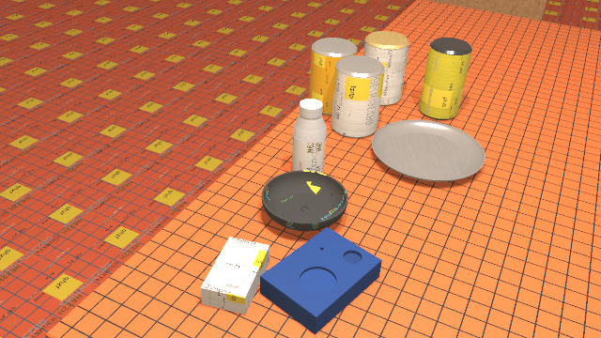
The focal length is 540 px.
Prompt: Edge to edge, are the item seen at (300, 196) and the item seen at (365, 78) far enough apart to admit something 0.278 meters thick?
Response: no

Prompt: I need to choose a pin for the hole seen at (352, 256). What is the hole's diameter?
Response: ~0.021 meters

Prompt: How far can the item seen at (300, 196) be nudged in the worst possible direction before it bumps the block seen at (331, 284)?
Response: ~0.005 meters

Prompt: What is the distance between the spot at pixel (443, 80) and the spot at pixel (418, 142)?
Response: ~0.112 meters

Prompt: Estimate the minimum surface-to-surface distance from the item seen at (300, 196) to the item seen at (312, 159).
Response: ~0.010 meters

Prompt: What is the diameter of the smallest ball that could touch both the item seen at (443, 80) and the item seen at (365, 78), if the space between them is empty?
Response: ~0.091 meters

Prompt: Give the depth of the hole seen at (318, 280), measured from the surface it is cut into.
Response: ~0.004 meters

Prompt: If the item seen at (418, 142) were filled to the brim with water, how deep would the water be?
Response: ~0.012 meters

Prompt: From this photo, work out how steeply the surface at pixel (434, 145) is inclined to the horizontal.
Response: ~0°

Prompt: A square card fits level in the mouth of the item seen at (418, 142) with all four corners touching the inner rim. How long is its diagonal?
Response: ~0.163 meters

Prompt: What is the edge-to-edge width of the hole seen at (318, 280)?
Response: ~0.039 meters

